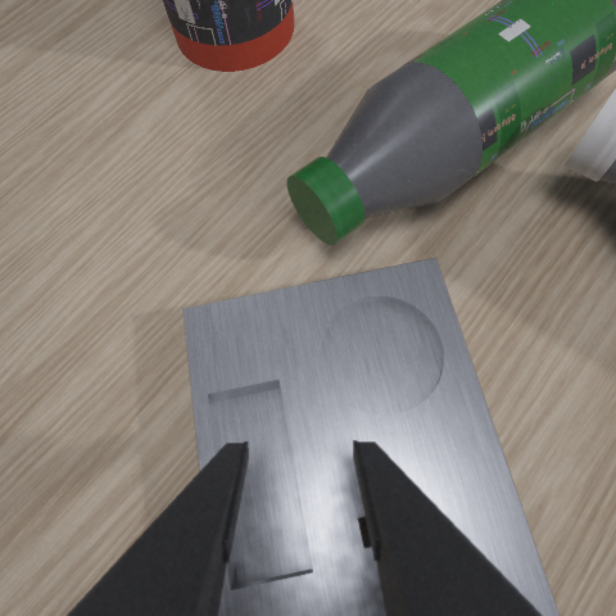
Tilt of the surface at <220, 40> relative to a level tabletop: 89°
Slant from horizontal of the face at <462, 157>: 65°
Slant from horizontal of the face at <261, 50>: 90°
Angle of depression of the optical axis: 67°
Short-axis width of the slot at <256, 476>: 1 inch
